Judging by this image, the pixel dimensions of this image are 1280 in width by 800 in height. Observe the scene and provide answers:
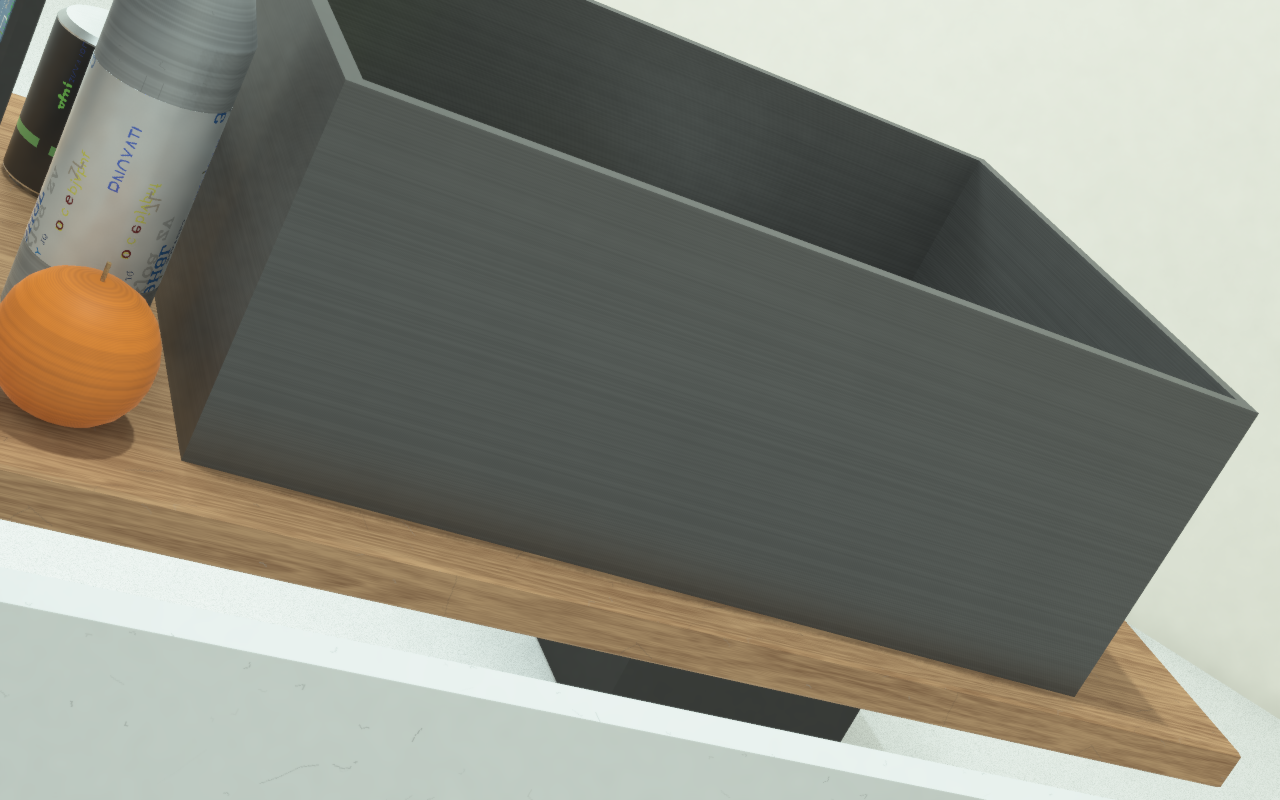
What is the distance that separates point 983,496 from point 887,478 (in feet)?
0.219

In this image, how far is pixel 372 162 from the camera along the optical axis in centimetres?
97.4

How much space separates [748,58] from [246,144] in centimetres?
333.2

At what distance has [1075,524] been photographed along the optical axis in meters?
1.215

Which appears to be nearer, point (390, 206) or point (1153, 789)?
point (390, 206)

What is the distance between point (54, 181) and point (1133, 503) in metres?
0.657

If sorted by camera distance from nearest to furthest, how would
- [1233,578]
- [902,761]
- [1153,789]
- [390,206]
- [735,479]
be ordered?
[902,761], [390,206], [735,479], [1153,789], [1233,578]

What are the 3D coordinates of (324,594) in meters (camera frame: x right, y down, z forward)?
(-0.445, 0.274, 2.822)

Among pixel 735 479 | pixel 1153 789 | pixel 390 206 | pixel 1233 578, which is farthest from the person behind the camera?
pixel 1233 578

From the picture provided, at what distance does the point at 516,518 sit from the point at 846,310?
8.42 inches

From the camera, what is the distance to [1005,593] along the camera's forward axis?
48.31 inches

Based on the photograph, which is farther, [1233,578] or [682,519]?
[1233,578]

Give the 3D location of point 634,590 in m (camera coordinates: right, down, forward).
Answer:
(-0.003, 0.108, 1.132)

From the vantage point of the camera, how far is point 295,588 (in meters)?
2.800

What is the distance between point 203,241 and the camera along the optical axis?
1113 millimetres

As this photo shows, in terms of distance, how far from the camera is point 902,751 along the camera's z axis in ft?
10.545

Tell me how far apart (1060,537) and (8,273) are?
637 mm

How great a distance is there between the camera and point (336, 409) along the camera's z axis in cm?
103.5

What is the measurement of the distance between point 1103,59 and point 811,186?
2714mm

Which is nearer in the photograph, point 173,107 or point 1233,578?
point 173,107

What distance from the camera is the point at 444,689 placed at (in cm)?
70.8

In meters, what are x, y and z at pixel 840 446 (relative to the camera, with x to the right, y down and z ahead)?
(0.114, 0.026, 1.137)

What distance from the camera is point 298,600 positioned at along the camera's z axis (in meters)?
2.776
